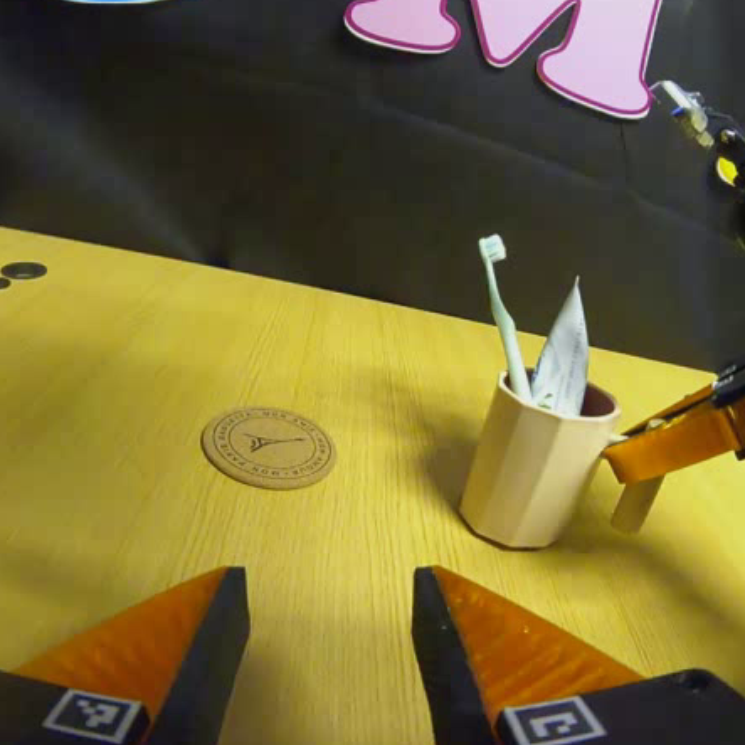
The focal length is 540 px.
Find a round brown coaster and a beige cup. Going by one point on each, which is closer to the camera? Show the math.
Round brown coaster: at (264, 444), depth ~ 36.3 cm
Beige cup: at (540, 448), depth ~ 28.1 cm
Comparison: 28.1 < 36.3
Closer to the camera: beige cup
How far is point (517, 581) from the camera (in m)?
0.28
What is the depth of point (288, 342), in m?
0.54
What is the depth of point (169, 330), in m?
0.50
